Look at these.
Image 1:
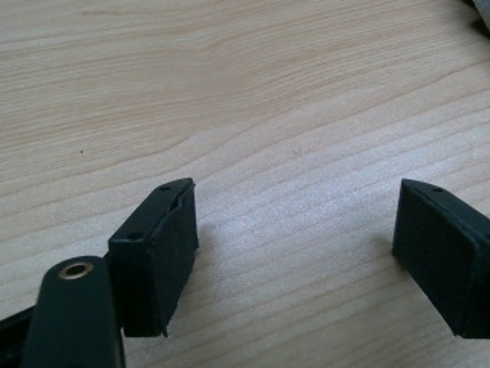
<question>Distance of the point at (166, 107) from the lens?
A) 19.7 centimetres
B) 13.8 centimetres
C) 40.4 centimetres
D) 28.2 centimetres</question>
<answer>B) 13.8 centimetres</answer>
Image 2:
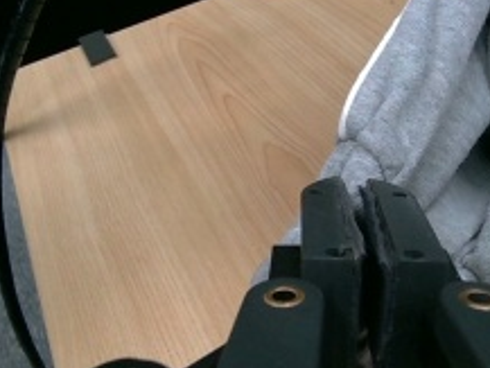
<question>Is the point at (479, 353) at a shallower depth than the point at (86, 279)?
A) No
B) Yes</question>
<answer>B) Yes</answer>
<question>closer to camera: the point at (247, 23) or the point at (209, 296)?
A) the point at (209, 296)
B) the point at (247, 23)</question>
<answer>A) the point at (209, 296)</answer>
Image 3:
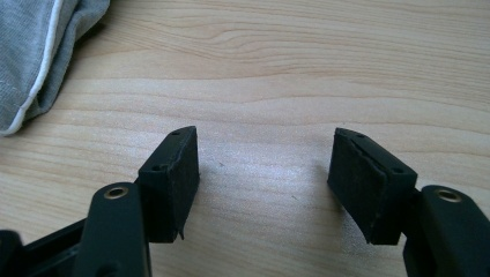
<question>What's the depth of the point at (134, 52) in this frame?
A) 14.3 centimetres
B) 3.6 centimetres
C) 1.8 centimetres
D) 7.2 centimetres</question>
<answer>A) 14.3 centimetres</answer>
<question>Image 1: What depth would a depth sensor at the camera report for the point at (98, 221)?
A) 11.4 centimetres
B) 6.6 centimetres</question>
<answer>A) 11.4 centimetres</answer>
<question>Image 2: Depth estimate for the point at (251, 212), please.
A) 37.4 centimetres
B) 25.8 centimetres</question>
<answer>B) 25.8 centimetres</answer>
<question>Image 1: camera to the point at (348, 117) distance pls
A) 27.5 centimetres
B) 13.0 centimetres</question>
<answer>B) 13.0 centimetres</answer>
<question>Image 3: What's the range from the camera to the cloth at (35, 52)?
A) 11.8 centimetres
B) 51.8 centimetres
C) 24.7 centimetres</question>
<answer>A) 11.8 centimetres</answer>
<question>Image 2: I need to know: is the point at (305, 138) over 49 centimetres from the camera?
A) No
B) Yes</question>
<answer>A) No</answer>
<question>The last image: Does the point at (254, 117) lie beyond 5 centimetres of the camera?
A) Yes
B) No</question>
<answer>A) Yes</answer>
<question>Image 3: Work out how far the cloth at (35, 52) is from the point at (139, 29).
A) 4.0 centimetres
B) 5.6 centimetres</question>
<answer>B) 5.6 centimetres</answer>
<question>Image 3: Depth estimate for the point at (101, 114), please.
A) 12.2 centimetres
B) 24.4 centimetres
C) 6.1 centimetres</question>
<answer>A) 12.2 centimetres</answer>
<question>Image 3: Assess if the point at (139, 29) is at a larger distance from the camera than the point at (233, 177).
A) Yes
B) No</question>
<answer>A) Yes</answer>
